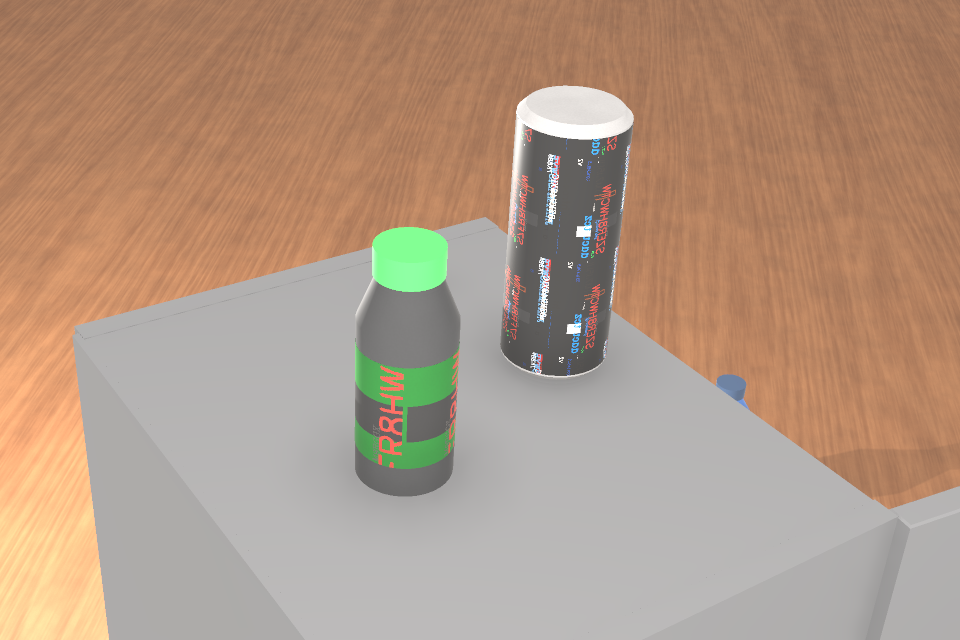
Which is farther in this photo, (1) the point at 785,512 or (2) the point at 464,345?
(2) the point at 464,345

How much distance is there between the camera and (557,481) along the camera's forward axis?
0.609m

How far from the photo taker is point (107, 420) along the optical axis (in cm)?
67.5

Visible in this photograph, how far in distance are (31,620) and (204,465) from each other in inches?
30.65

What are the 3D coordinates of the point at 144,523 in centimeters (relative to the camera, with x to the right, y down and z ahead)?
(-16.1, 9.8, 66.8)

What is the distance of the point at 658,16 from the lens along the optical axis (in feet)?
9.279

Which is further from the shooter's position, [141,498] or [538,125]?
[141,498]

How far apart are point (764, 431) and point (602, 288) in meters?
0.101

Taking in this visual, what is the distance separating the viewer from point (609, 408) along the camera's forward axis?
0.659m

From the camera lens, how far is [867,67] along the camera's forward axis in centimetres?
264.0

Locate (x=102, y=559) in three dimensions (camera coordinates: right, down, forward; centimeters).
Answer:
(-20.6, 13.1, 75.9)

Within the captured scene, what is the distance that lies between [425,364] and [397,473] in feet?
0.183

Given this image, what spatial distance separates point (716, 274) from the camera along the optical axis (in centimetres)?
192.3

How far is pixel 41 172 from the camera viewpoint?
2084mm

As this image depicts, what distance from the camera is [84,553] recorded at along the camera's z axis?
4.511 ft

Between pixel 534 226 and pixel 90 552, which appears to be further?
pixel 90 552

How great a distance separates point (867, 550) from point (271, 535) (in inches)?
9.98
